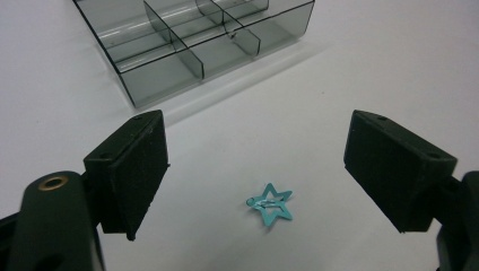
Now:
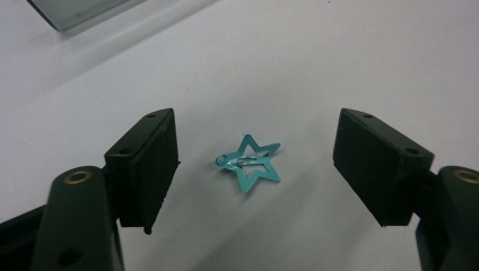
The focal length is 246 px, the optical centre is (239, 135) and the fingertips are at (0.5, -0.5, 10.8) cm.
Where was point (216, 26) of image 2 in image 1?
[243, 107]
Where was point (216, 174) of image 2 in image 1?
[245, 212]
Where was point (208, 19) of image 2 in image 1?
[238, 102]
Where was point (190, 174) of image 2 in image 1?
[226, 211]
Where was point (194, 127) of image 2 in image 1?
[228, 177]
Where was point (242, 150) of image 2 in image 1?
[265, 195]
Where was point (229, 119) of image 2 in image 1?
[255, 172]
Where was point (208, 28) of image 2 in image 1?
[238, 108]
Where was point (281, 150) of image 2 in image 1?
[293, 196]
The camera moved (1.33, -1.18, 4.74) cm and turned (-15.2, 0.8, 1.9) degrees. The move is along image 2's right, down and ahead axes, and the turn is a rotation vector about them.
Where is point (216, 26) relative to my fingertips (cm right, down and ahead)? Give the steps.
Same point in image 1: (243, 107)
Lens distortion: small
With the camera's turn undone = (243, 107) rotated by (15.2, -0.8, -1.9) degrees = (238, 37)
Shift in x = 238 − 216 = 22 px
Pixels from centre = 238 − 239 = -1 px
Depth = (focal length × move right − pixels from centre × move ahead) / shift = (246 × 1.33 − (-1) × 4.74) / 22 = (327.18 − (-4.74)) / 22 = 331.92 / 22 = 15.1 cm
Right of the camera = (x − centre x) × depth / focal length = (216 − 239) × 15.1 / 246 = -1.4 cm
Down from the camera = (y − centre y) × depth / focal length = (26 − 135) × 15.1 / 246 = -6.7 cm
Offset = (right, down, depth) − fingertips = (-1.4, -6.7, 15.1) − (0.5, -0.5, 10.8) = (-1.9, -6.2, 4.3) cm
Between the fingers? no
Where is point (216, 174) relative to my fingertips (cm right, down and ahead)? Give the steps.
Same point in image 1: (245, 212)
Lens distortion: small
With the camera's turn undone = (245, 212) rotated by (15.2, -0.8, -1.9) degrees = (243, 144)
Shift in y = 144 − 174 = -30 px
Pixels from centre = 144 − 135 = 9 px
Depth = (focal length × move down − pixels from centre × move ahead) / shift = (246 × (-1.18) − 9 × 4.74) / (-30) = (-290.28 − 42.66) / (-30) = -332.94 / (-30) = 11.1 cm
Right of the camera = (x − centre x) × depth / focal length = (216 − 239) × 11.1 / 246 = -1.0 cm
Down from the camera = (y − centre y) × depth / focal length = (174 − 135) × 11.1 / 246 = 1.8 cm
Offset = (right, down, depth) − fingertips = (-1.0, 1.8, 11.1) − (0.5, -0.5, 10.8) = (-1.5, 2.3, 0.3) cm
Between the fingers? no
